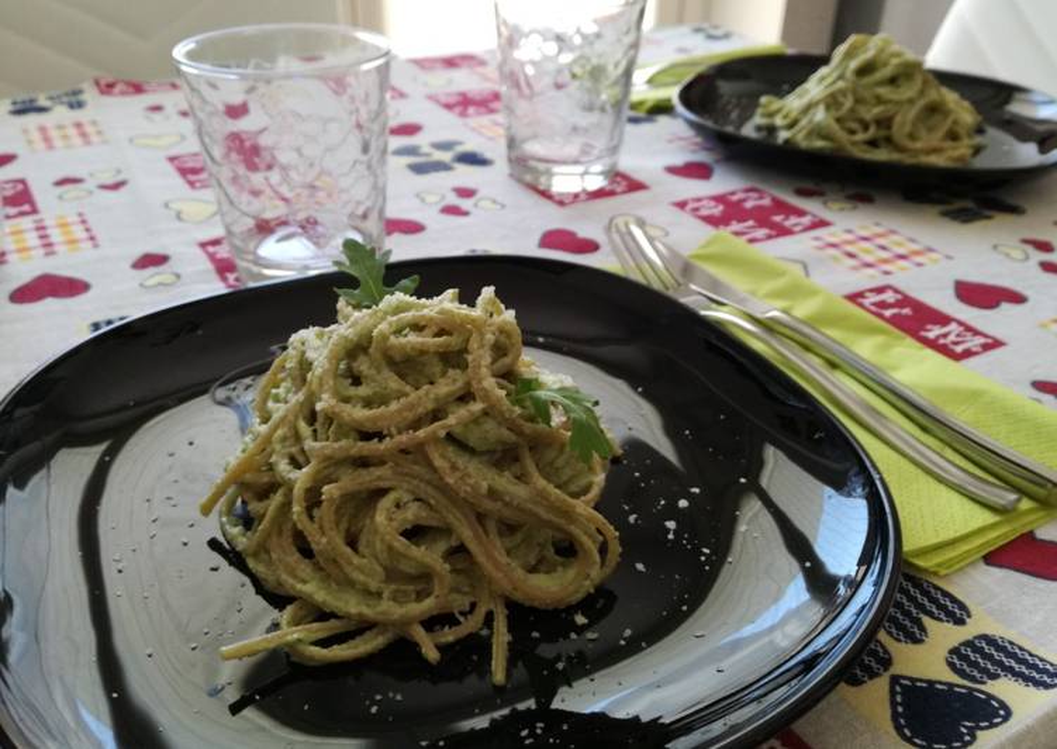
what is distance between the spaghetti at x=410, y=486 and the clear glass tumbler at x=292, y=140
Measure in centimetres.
18.7 cm
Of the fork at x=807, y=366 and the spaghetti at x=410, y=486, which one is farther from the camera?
The fork
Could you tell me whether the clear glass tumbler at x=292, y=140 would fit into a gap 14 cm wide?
Yes
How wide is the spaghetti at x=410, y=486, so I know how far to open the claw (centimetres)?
10.7 cm
